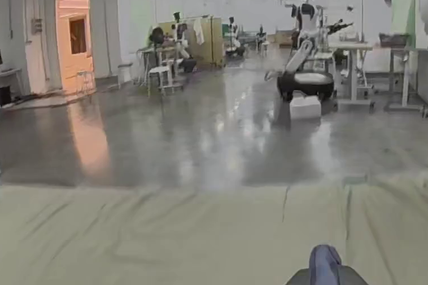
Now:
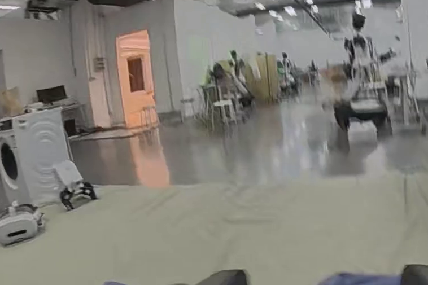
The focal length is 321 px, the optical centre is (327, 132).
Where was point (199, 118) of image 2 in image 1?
[136, 84]
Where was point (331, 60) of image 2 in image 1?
[280, 25]
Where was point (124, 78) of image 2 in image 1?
[64, 41]
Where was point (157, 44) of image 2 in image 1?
[98, 5]
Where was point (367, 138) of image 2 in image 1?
[310, 114]
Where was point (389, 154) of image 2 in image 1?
[333, 133]
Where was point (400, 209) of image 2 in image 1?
[340, 250]
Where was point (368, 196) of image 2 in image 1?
[299, 223]
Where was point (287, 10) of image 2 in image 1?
out of view
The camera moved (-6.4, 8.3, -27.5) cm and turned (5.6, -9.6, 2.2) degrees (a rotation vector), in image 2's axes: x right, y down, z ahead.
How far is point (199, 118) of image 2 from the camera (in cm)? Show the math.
Match in image 1: (136, 84)
Lens distortion: too large to triangulate
Depth ~ 663.6 cm
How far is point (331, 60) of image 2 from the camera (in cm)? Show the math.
Match in image 1: (280, 25)
Lens distortion: small
Corrected for the turn = (280, 25) rotated by (-5.6, 9.6, -2.2) degrees = (331, 61)
Shift in y = 61 - 60 = 1 px, too small to triangulate
Depth ~ 745.0 cm
